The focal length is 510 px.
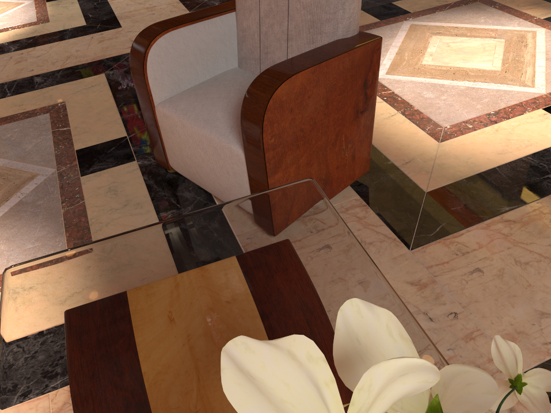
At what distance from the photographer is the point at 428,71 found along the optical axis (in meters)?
2.67

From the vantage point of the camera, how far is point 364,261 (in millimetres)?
1023

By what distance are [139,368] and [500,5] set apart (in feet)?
11.0

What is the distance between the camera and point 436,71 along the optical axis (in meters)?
2.66

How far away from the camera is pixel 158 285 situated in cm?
102

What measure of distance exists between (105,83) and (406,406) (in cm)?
289

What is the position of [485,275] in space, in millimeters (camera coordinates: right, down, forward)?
(653, 216, 1593)

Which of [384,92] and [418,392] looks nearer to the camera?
[418,392]

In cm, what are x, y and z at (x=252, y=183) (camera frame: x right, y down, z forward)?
(-7, -7, 165)

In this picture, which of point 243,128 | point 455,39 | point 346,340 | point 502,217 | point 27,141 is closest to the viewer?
point 346,340

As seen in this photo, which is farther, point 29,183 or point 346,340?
point 29,183

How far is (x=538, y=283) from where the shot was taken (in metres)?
1.55

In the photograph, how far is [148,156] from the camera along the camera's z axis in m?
2.29

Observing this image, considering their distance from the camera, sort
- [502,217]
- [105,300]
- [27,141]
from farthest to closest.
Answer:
[27,141] → [502,217] → [105,300]

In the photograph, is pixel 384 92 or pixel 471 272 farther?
pixel 384 92

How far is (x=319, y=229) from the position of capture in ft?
3.63

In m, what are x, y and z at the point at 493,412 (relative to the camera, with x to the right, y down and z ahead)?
(0.53, 0.51, 1.27)

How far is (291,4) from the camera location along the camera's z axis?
5.59 ft

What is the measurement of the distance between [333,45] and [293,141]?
1.15 ft

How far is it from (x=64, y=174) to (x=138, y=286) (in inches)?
55.3

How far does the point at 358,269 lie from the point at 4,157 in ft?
6.63

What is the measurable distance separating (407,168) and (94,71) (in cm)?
203

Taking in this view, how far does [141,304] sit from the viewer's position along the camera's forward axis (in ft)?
3.25
